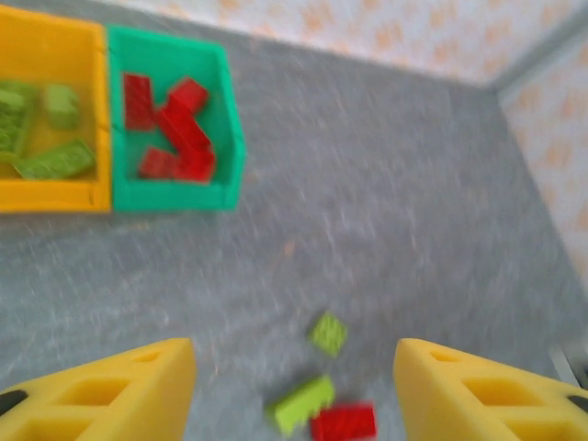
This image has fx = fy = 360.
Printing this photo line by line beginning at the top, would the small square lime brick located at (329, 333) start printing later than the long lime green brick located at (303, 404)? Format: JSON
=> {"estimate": "no"}
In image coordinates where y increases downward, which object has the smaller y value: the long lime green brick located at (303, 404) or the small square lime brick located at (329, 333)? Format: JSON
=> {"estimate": "the small square lime brick"}
